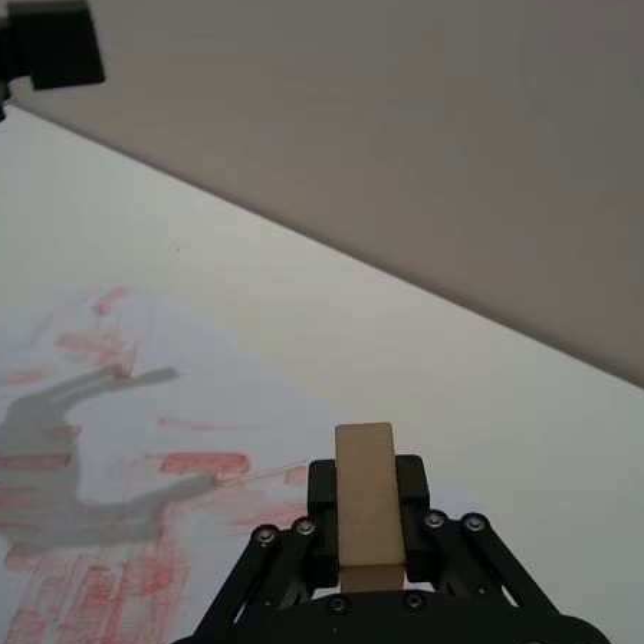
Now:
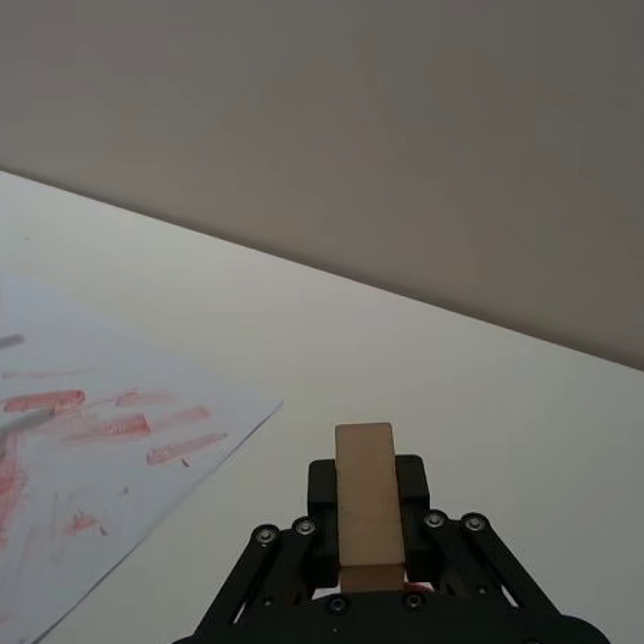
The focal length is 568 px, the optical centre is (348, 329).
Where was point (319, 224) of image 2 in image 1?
[511, 276]
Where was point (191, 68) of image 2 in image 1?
[391, 83]
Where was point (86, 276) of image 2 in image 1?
[242, 303]
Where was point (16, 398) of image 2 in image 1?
[173, 455]
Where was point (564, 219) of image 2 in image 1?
out of view
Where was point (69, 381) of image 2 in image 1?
[230, 440]
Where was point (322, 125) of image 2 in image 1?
[546, 166]
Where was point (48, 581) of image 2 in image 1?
out of view
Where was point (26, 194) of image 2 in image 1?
[177, 197]
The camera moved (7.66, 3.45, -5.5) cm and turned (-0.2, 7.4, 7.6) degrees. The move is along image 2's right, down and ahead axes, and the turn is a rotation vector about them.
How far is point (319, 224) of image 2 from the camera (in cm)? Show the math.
In image 1: (511, 276)
Lens distortion: small
Corrected for the turn = (511, 276) rotated by (0.2, -7.4, -7.6) degrees = (426, 260)
Disparity in x = 426 - 319 = 107 px
Pixels from centre = 426 - 348 = 78 px
Depth = (focal length * move right - pixels from centre * move ahead) / disparity = (568 * 7.66 - 78 * (-5.5)) / 107 = (4350.88 - (-429)) / 107 = 4779.88 / 107 = 44.7 cm
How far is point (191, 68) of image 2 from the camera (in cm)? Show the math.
In image 1: (391, 83)
Lens distortion: small
Corrected for the turn = (391, 83) rotated by (0.2, -7.4, -7.6) degrees = (285, 81)
Disparity in x = 285 - 191 = 94 px
Pixels from centre = 285 - 348 = -63 px
Depth = (focal length * move right - pixels from centre * move ahead) / disparity = (568 * 7.66 - (-63) * (-5.5)) / 94 = (4350.88 - 346.5) / 94 = 4004.38 / 94 = 42.6 cm
